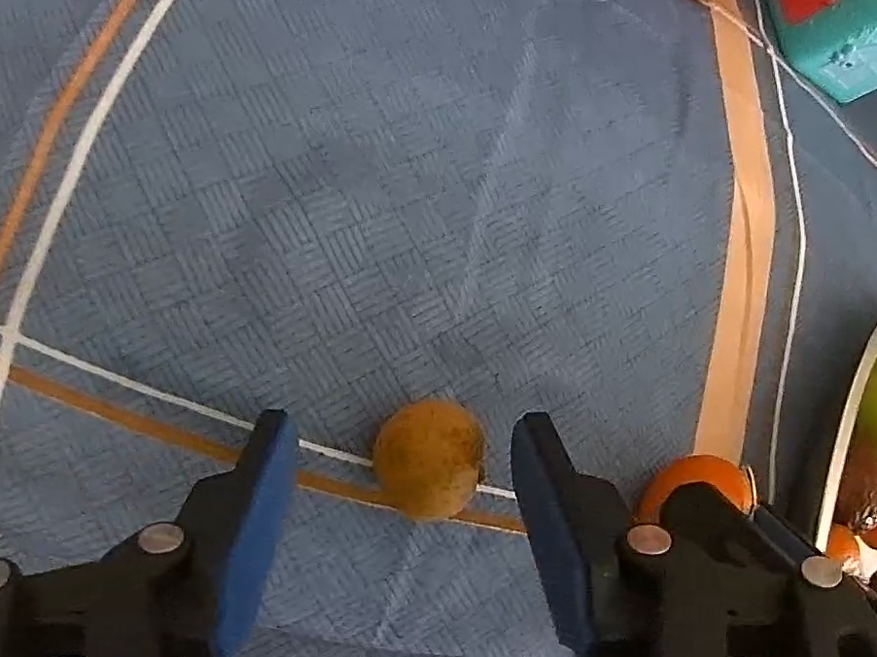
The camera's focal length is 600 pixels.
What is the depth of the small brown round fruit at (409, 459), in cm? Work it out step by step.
Physical size ≈ 2.3 cm
Edges: (370, 459), (483, 459)
Size in the image = 483 - 370 = 113 px
Depth = focal length × physical size / size in the image = 600 × 2.3 / 113 = 12.2 cm
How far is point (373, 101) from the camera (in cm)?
14.8
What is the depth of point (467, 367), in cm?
14.1
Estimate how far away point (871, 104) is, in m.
0.285
